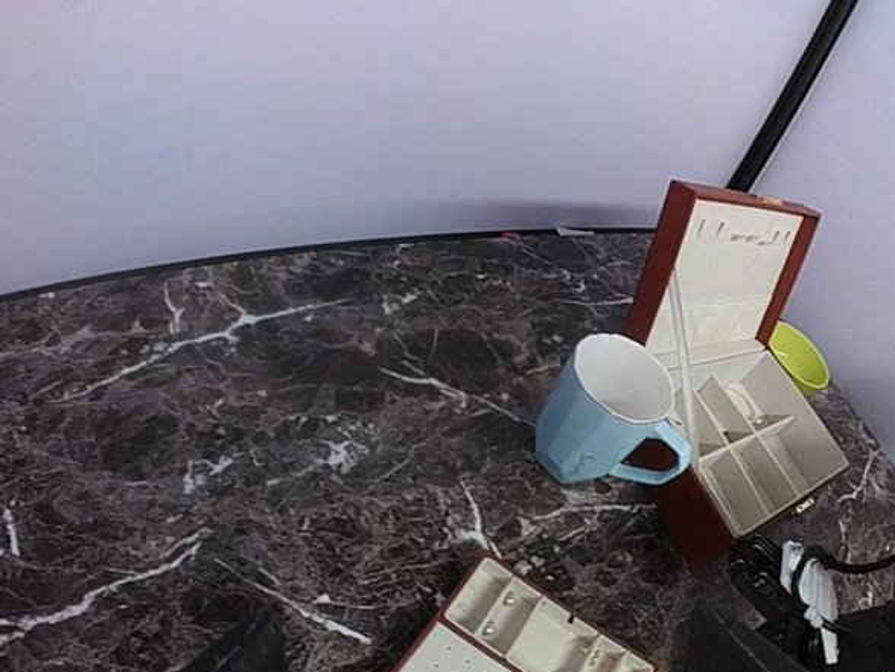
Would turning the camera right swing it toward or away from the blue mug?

toward

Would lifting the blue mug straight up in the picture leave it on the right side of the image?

yes

